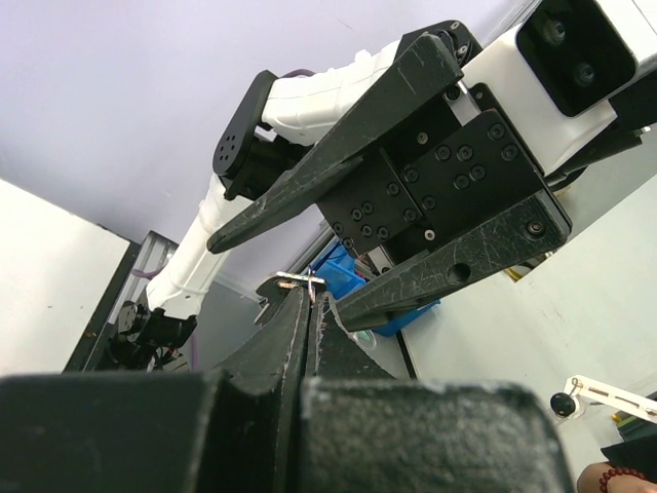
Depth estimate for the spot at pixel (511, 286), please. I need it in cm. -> 250
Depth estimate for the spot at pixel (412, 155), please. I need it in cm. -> 17
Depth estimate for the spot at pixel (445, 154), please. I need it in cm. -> 16
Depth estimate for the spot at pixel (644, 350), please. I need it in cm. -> 178
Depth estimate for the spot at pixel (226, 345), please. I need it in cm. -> 76
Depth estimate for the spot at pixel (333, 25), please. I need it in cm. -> 65
